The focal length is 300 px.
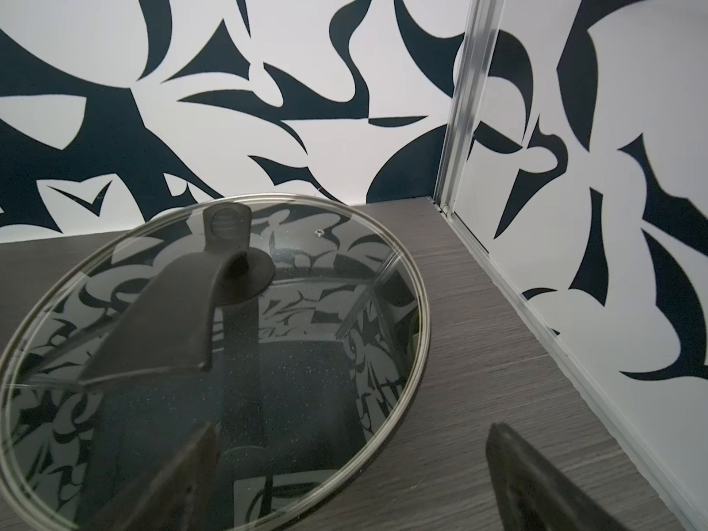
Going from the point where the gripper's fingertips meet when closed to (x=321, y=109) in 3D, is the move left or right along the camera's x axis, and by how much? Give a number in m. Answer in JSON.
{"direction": "left", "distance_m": 0.051}

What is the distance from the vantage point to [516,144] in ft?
1.324

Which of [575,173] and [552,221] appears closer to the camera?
[575,173]

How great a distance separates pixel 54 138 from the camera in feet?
1.349

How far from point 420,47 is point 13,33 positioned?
1.628 feet

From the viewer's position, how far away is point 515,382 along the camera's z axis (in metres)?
0.284

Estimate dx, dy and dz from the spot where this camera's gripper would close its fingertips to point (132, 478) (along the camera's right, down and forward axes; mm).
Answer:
(-125, 59, 71)

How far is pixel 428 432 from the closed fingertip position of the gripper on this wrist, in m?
0.186

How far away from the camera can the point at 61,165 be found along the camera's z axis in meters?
0.430

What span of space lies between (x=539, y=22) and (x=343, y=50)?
0.246 m

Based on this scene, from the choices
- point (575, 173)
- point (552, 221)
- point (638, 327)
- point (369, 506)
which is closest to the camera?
point (369, 506)

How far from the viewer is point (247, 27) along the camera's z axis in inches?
15.07

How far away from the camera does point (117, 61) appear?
0.378 meters

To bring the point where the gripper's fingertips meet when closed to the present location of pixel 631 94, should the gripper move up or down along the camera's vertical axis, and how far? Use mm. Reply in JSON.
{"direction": "up", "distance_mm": 198}

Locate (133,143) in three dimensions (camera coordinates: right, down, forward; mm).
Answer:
(-315, -163, 431)

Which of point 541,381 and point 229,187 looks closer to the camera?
point 541,381

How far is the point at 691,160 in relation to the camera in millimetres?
234

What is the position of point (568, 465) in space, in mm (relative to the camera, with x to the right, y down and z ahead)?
(170, 148, 230)

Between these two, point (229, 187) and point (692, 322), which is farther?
point (229, 187)

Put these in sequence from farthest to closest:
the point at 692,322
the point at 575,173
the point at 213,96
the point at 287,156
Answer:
1. the point at 287,156
2. the point at 213,96
3. the point at 575,173
4. the point at 692,322

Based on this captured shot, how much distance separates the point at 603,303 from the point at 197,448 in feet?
1.270

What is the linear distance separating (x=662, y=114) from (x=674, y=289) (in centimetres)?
14.1

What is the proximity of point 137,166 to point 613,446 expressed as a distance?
639 millimetres

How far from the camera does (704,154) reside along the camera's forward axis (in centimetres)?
22.7

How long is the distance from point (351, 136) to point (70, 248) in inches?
18.13

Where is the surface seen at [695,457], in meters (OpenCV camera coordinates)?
(0.295, 0.154, 0.249)

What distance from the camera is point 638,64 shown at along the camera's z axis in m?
0.262
